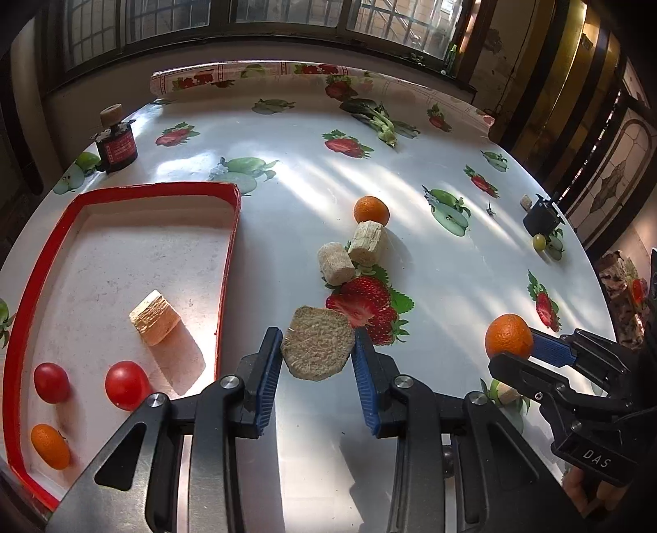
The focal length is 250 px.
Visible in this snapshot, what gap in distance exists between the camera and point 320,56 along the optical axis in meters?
0.889

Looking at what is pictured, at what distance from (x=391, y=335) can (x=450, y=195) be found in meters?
0.248

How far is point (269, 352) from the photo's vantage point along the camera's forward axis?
0.096 meters

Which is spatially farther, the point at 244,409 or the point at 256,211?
the point at 256,211

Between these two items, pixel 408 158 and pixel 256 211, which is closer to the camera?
pixel 256 211

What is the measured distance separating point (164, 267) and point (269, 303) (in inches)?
3.73

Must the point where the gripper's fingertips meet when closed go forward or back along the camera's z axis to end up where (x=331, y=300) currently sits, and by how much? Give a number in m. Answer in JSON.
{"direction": "forward", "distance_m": 0.063}

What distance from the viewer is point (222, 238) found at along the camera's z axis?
8.25 inches

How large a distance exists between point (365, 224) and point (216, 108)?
0.395 meters

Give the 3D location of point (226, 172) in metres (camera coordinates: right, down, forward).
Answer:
(-0.104, -0.112, 0.267)

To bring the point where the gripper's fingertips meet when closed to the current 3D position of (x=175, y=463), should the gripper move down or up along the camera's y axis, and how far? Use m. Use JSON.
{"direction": "down", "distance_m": 0.025}

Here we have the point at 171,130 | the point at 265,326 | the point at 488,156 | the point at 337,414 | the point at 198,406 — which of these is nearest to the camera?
the point at 198,406

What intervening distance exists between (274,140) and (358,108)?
0.225 meters

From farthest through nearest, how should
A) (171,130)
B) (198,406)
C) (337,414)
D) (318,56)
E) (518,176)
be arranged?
(318,56) → (518,176) → (171,130) → (337,414) → (198,406)

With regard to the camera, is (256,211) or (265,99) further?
(265,99)

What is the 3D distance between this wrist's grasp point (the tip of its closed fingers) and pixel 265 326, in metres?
0.055

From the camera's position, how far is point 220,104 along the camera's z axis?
1.318 feet

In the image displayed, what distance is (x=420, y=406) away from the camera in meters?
0.065

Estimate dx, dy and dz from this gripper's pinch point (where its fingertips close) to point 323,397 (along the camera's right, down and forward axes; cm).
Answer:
(0.6, 4.9, 2.0)

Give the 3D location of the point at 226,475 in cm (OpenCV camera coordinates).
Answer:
(-2.1, 4.9, 4.2)

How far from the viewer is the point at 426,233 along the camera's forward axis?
0.256 metres

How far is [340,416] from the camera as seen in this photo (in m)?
0.144

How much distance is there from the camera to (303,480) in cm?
11.5

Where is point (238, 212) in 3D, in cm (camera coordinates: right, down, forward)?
(-6.1, -4.5, 19.0)

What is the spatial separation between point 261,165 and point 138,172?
0.560 feet

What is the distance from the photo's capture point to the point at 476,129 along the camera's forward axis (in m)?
0.533

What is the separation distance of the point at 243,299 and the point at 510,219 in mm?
418
